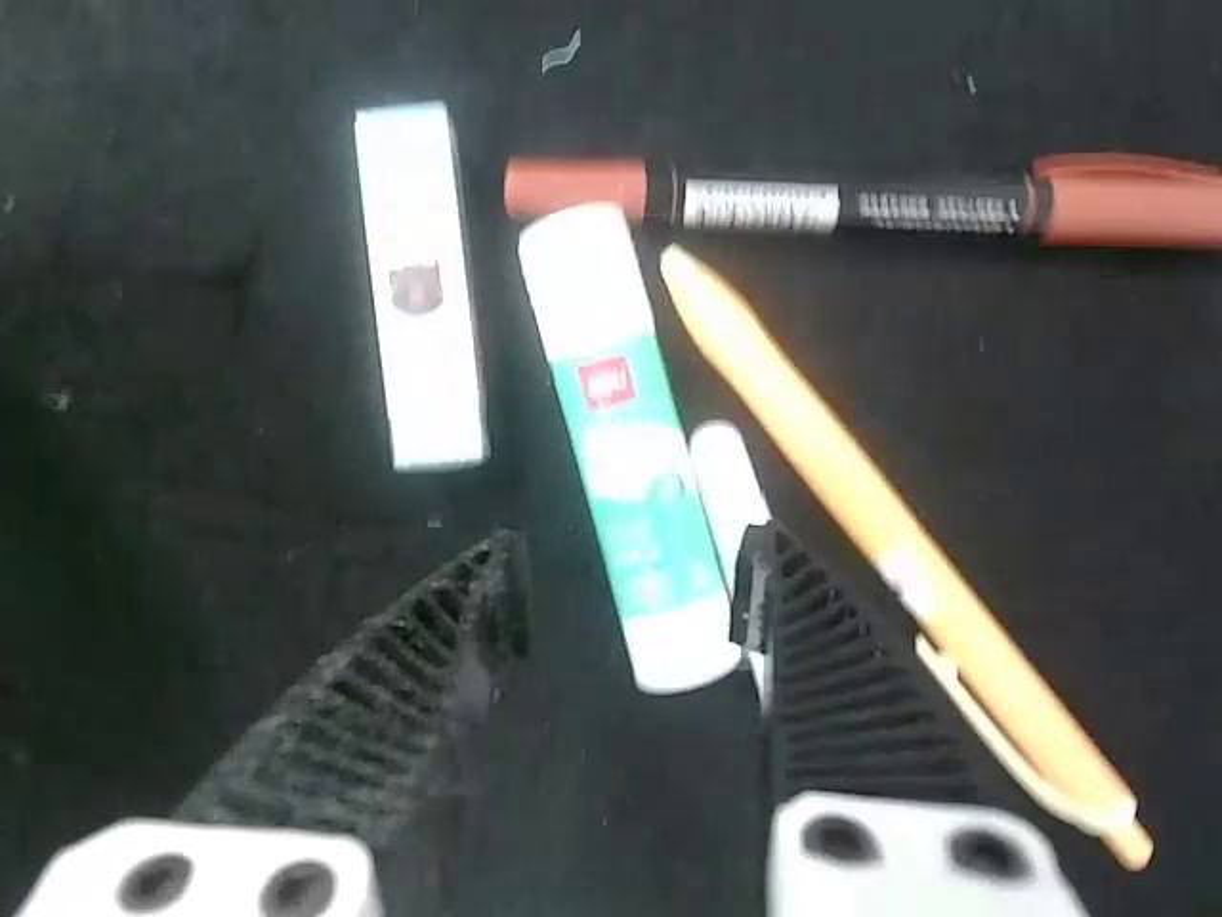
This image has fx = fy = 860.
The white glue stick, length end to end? 8.7 centimetres
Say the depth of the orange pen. 15.9 centimetres
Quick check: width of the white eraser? 1.7 centimetres
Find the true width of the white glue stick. 1.9 centimetres
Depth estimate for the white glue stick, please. 15.1 centimetres
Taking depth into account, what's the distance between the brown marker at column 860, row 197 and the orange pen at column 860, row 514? 6.0 centimetres
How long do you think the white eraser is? 6.3 centimetres
